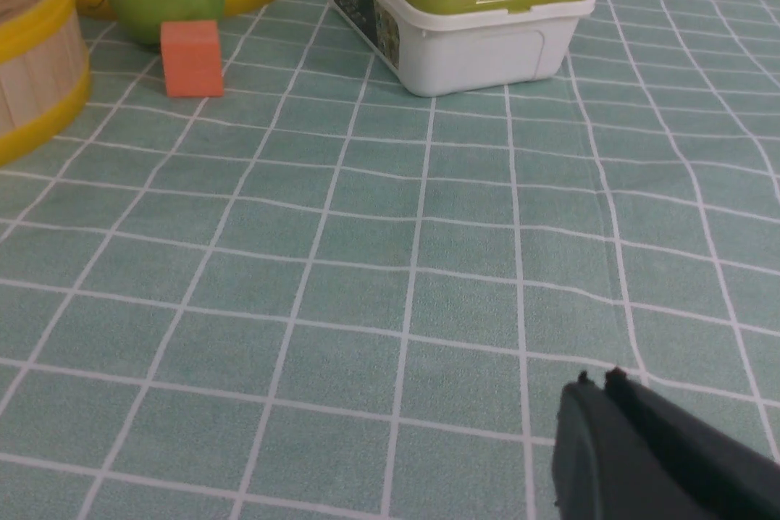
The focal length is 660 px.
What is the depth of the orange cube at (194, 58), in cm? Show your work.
Physical span: about 3.5 cm
Edges: (162, 60), (220, 58)
Apparent span = sqrt((220 - 162)^2 + (60 - 58)^2) = 58 px
Depth = focal length * physical span / apparent span = 660 * 3.5 / 58 = 39.8 cm
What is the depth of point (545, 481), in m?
0.229
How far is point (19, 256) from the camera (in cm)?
30.4
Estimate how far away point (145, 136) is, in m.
0.385
